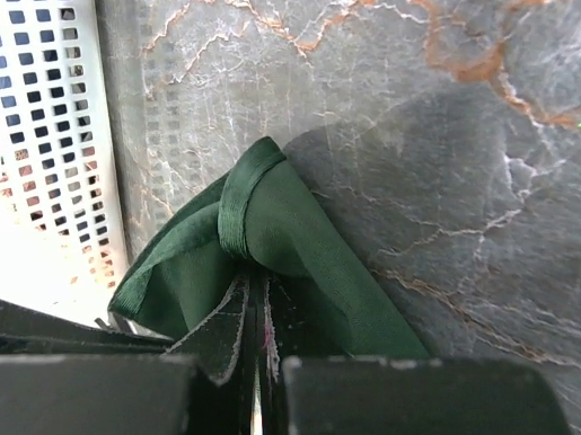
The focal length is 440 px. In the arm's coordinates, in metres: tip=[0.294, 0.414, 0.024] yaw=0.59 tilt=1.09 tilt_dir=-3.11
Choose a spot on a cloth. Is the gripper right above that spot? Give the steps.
Cloth: at (257, 219)
Spot straight below the gripper: (258, 276)
Gap right in the picture ≈ 0.014 m
Gap up in the picture ≈ 0.028 m
Picture right, in the arm's axes = (cos(yaw), sin(yaw)) = (cos(0.59), sin(0.59)) = (0.831, 0.556)
Picture up, in the arm's axes = (-sin(yaw), cos(yaw)) = (-0.556, 0.831)
Move = gap right · picture right + gap up · picture up = 0.014 · (0.831, 0.556) + 0.028 · (-0.556, 0.831) = (-0.004, 0.031) m
Target = tip + move = (0.294, 0.414) + (-0.004, 0.031) = (0.290, 0.445) m
Distance to move = √((-0.004)² + 0.031²) = 0.031 m
Lined up (within 0.02 m)? 0.031 ≥ 0.02, so no
